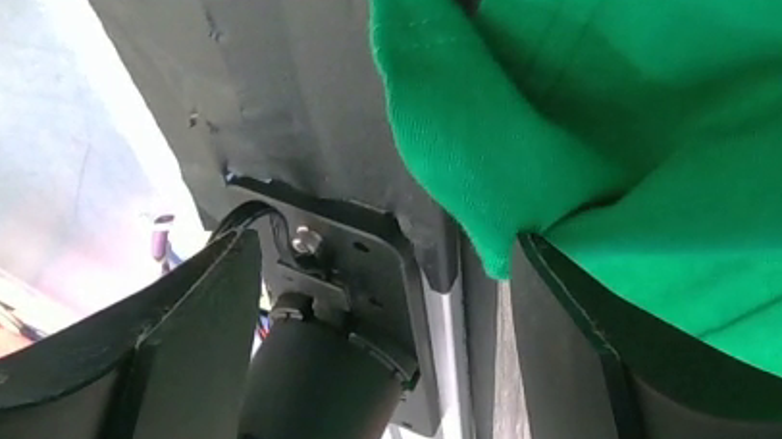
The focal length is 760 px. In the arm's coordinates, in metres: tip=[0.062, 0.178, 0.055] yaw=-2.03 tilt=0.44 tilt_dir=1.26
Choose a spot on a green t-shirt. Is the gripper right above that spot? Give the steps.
Green t-shirt: pixel (725, 77)
Going straight down, the gripper lands at: (423, 170)
Gap right in the image ≈ 0.050 m
Gap up in the image ≈ 0.028 m
Image right, in the arm's axes = (cos(yaw), sin(yaw)) = (cos(-2.03), sin(-2.03)) = (-0.443, -0.896)
Image up, in the arm's axes = (-sin(yaw), cos(yaw)) = (0.896, -0.443)
Move = gap right * image right + gap up * image up = 0.050 * (-0.443, -0.896) + 0.028 * (0.896, -0.443) = (0.003, -0.057) m
New position = tip + move = (0.062, 0.178) + (0.003, -0.057) = (0.065, 0.121) m
Distance to move = sqrt(0.003^2 + (-0.057)^2) = 0.057 m
Lined up (within 0.02 m)? 0.057 >= 0.02, so no
